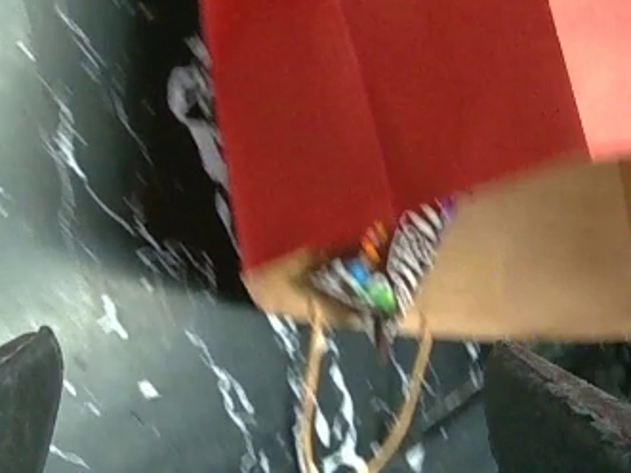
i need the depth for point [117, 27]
The camera is 29.3 centimeters from point [117, 27].
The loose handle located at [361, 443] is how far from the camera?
Its depth is about 38.2 centimeters.
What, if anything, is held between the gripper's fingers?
The gripper does not appear to be holding anything.
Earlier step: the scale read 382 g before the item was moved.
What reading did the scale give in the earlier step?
382 g
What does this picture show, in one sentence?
It shows a slightly blurry close view of a red and tan bag-like object with a cord loop on a dark marble-patterned surface, seen between two dark gripper fingers.
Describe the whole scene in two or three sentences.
A red and tan bag or box-like object with a tan cord loop lies on a dark surface with white marble-like veins. A zebra-striped item with small bright blue, green and orange pieces shows at its edge. Two dark gripper fingers are visible at the lower left and lower right.
